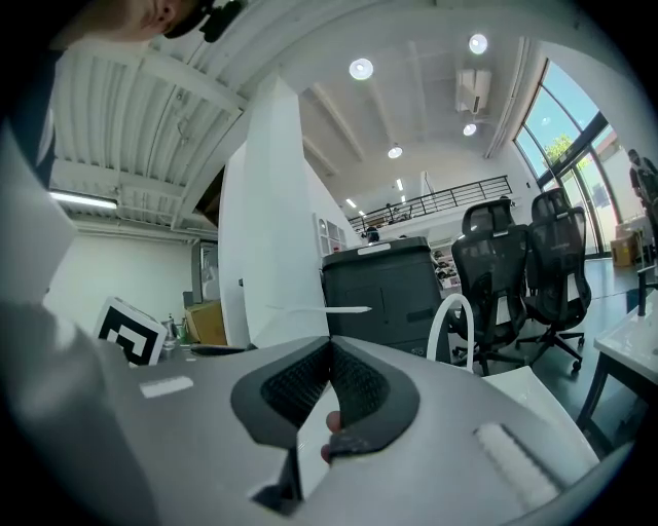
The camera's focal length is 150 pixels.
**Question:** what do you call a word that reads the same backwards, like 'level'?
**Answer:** a palindrome

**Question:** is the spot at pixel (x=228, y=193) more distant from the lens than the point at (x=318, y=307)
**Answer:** yes

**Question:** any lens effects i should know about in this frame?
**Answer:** Yes, it's a strong fisheye view with dark, vignetted corners.

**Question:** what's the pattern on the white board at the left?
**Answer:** black and white blocky marker pattern

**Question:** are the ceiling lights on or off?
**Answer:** The ceiling lights are on.

